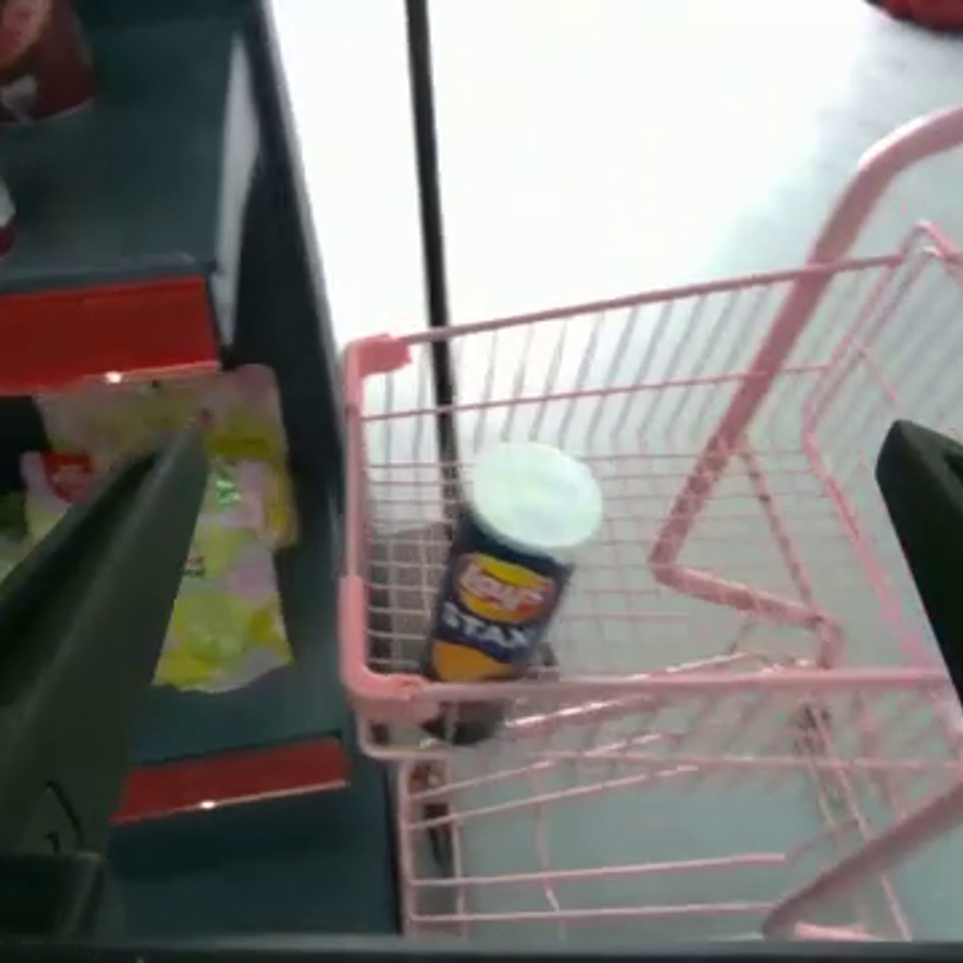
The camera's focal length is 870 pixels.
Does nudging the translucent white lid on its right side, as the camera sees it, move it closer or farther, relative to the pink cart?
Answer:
farther
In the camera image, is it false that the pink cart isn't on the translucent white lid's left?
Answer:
no
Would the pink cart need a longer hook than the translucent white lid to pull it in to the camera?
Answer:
yes
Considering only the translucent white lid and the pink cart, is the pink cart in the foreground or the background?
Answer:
the background
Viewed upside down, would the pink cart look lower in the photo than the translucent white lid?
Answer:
no
